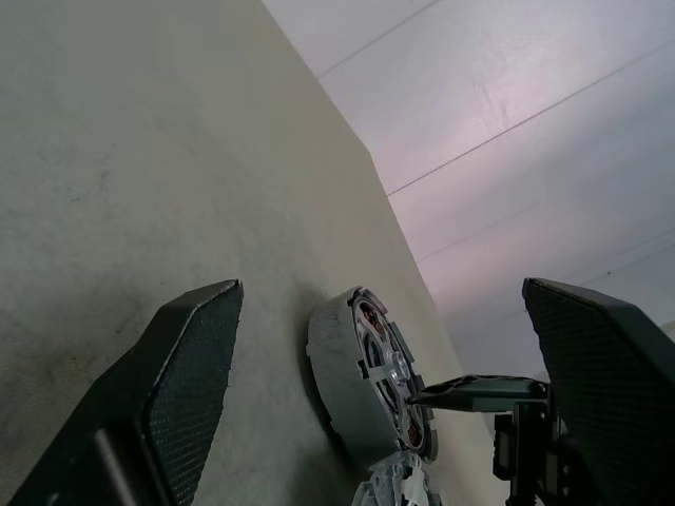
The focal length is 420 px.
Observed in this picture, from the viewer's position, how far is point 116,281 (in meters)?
0.116

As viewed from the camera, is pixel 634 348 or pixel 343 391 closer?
pixel 634 348

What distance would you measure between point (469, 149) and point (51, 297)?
94.8cm

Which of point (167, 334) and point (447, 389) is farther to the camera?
point (447, 389)

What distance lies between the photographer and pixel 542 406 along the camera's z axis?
0.750 feet

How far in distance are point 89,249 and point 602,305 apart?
0.401 ft

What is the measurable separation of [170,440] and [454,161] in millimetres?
946

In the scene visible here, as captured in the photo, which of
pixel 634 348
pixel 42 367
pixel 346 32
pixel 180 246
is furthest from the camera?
pixel 346 32

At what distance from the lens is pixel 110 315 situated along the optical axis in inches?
4.29

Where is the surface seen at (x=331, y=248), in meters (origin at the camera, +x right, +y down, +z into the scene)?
(-0.005, -0.005, 0.319)

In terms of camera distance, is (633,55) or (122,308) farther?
(633,55)

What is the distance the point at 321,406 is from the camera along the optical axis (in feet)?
0.622

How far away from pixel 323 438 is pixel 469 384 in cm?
10.2

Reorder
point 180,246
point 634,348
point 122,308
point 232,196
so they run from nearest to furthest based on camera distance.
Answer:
1. point 634,348
2. point 122,308
3. point 180,246
4. point 232,196

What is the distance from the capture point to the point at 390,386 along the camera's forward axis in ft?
0.647

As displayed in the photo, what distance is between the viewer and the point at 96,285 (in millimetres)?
110

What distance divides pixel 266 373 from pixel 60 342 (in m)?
0.080

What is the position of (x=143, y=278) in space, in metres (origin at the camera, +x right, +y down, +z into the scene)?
(-0.059, 0.007, 0.126)

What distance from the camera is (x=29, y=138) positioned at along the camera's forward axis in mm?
113

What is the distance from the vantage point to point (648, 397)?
0.205ft

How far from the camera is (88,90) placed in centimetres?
14.5

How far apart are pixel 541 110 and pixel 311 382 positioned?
0.888m

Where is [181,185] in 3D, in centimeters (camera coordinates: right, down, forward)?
(-6.4, -2.9, 17.0)
